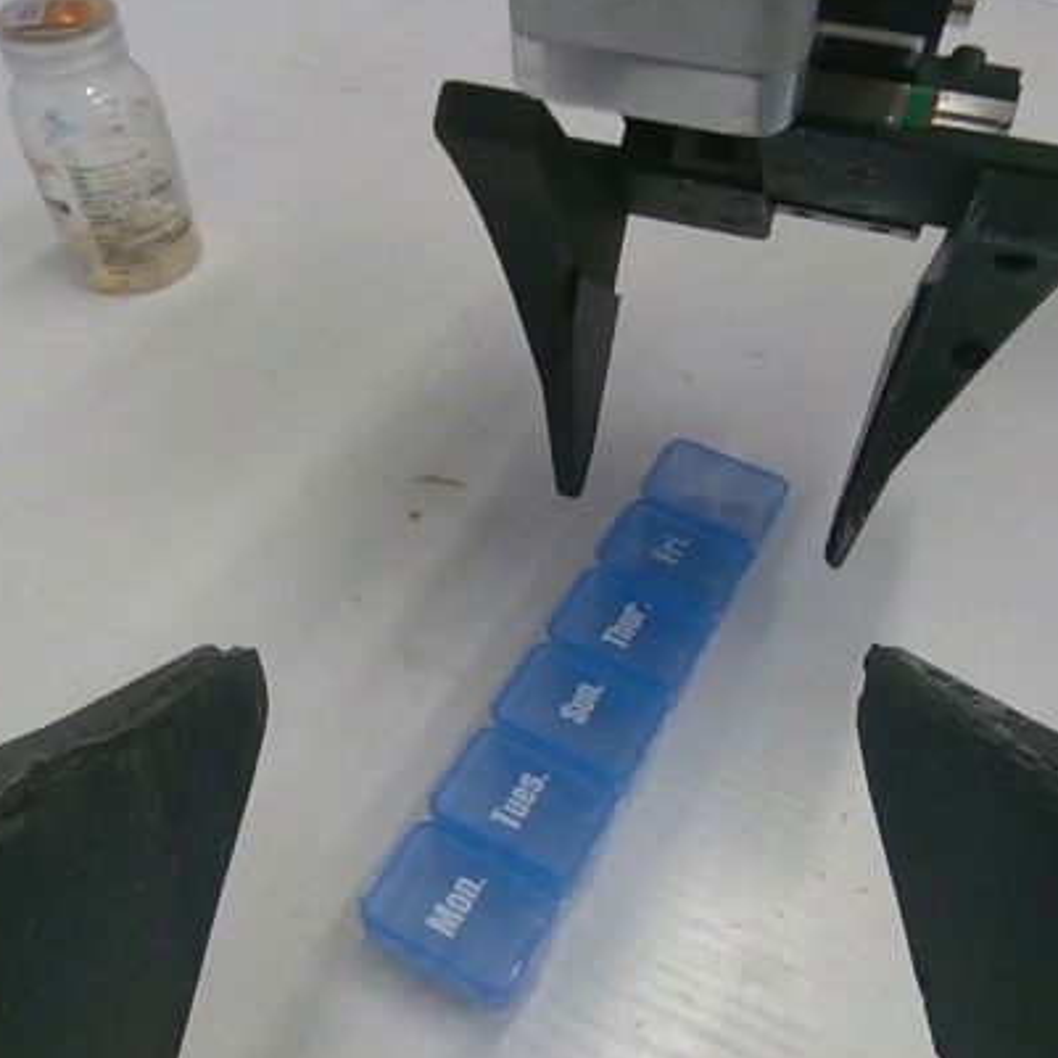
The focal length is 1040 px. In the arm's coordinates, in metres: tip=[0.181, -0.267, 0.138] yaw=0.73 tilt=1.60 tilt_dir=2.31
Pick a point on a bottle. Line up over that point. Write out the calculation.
Bottle: at (91, 122)
Where the gripper would land: (548, 939)
Offset right in the image: about -0.161 m
Offset up in the image: about 0.250 m
Image right, in the arm's axes = (cos(yaw), sin(yaw)) = (cos(0.73), sin(0.73)) = (0.745, 0.667)
Image up, in the arm's axes = (-sin(yaw), cos(yaw)) = (-0.667, 0.745)
Move = offset right * image right + offset up * image up = -0.161 * (0.745, 0.667) + 0.250 * (-0.667, 0.745) = (-0.287, 0.079) m
Goal = tip + move = (0.181, -0.267) + (-0.287, 0.079) = (-0.106, -0.188) m
Length of the move = sqrt((-0.287)^2 + 0.079^2) = 0.298 m
Already lined up (within 0.02 m)? 0.298 >= 0.02, so no
